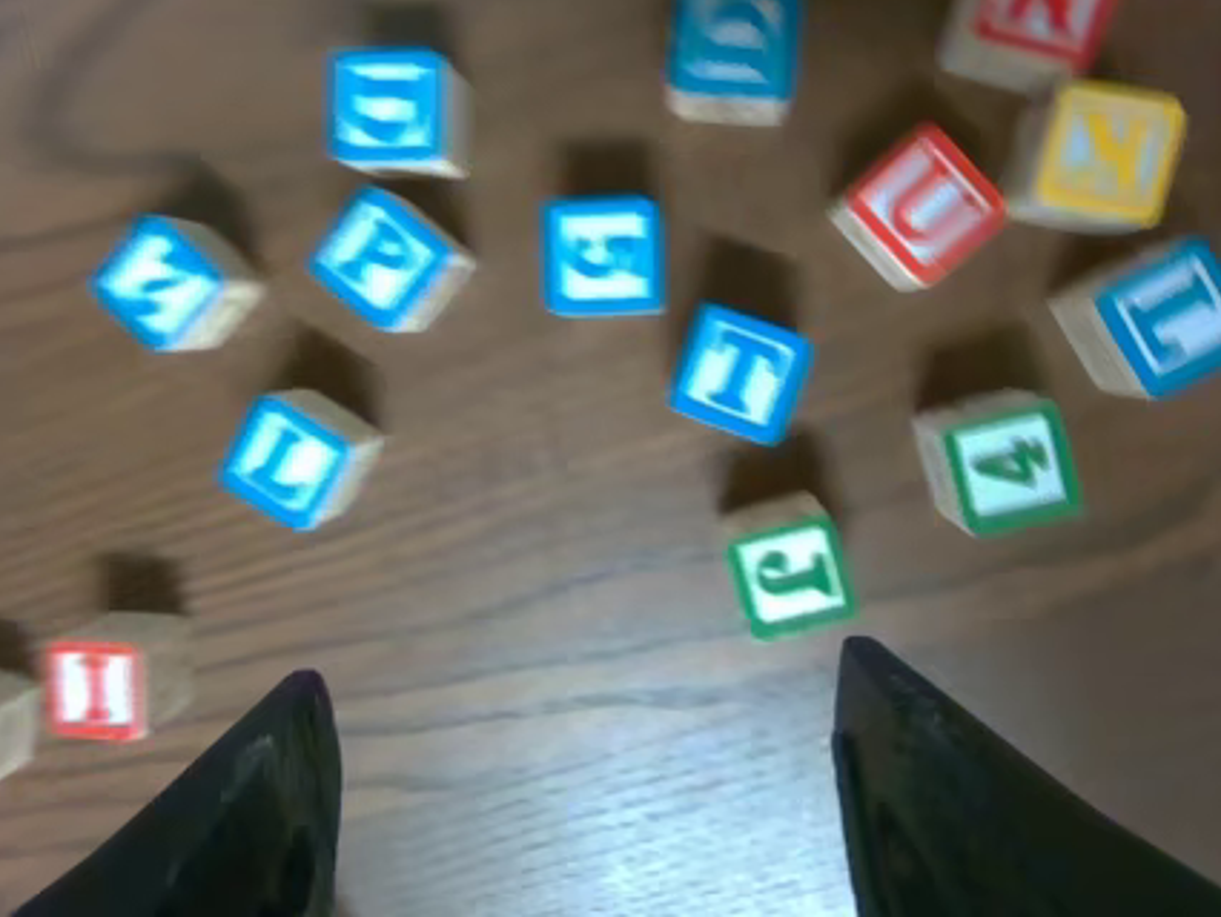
Input: Which way must the similar blue cube at (735, 391) move to reach the yellow cube at (1087, 181), left or right? Format: JSON
Output: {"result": "right"}
Input: At a 1 cm opening, is the similar blue cube at (735, 391) narrow enough for the gripper fingers? Format: JSON
Output: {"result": false}
Input: The similar blue cube at (735, 391) is the goal: which vertical direction on screen gets the yellow cube at (1087, 181) there? Format: JSON
Output: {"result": "down"}
